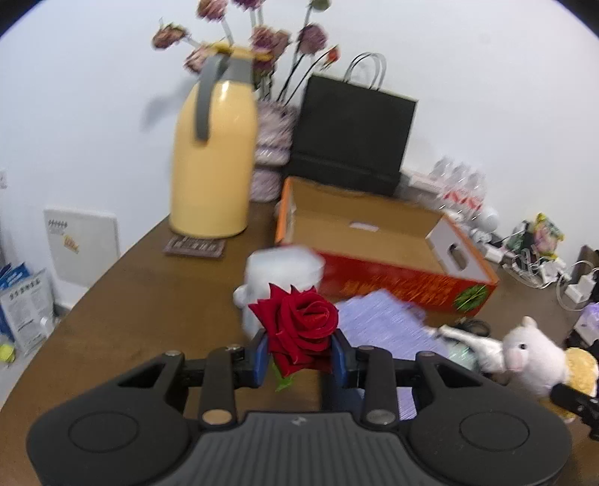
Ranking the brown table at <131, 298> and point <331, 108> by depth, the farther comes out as point <331, 108>.
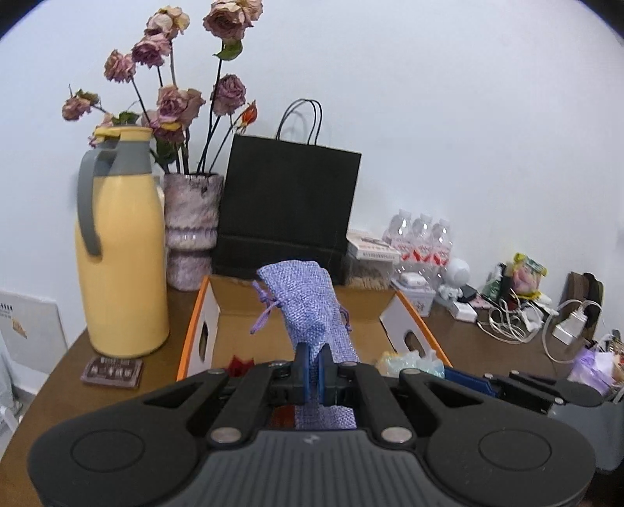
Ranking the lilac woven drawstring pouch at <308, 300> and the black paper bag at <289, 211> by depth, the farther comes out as the black paper bag.
